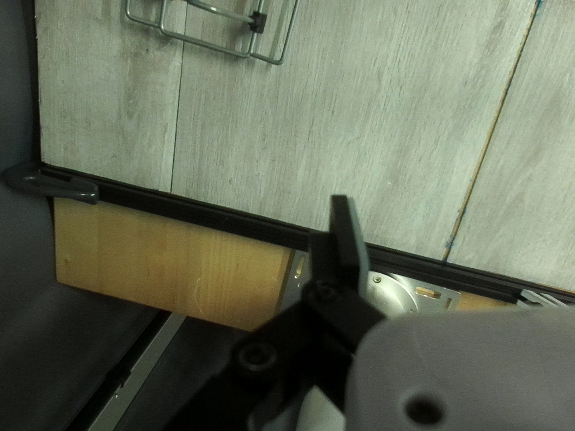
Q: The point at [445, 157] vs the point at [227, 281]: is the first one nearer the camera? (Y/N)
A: Y
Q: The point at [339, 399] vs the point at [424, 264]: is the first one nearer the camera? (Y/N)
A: Y
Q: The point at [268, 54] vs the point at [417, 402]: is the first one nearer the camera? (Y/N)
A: N
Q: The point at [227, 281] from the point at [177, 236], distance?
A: 3.1 inches
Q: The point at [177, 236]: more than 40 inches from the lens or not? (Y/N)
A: N
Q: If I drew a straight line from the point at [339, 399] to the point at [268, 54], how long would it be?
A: 14.6 inches
